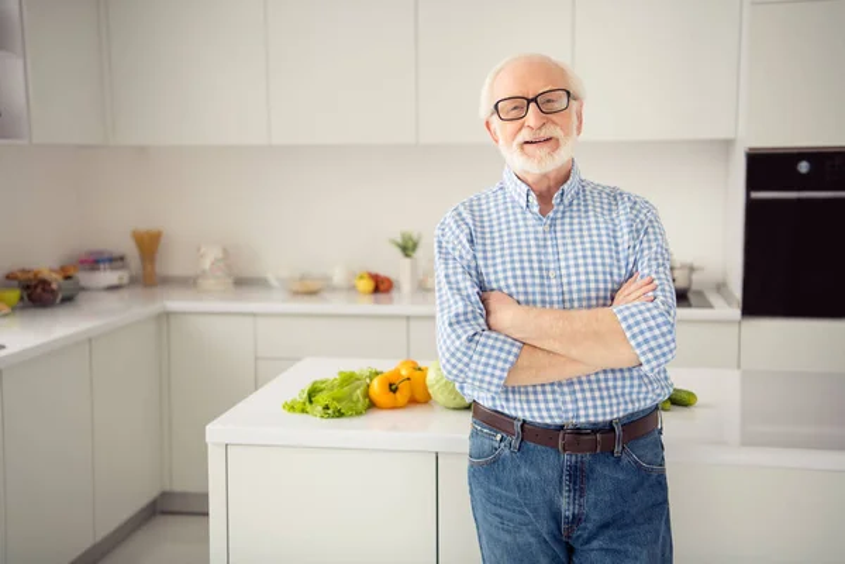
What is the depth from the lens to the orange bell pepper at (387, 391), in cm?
218.8
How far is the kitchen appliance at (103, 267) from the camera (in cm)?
433.6
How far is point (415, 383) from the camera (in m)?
2.23
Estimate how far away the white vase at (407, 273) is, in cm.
421.5
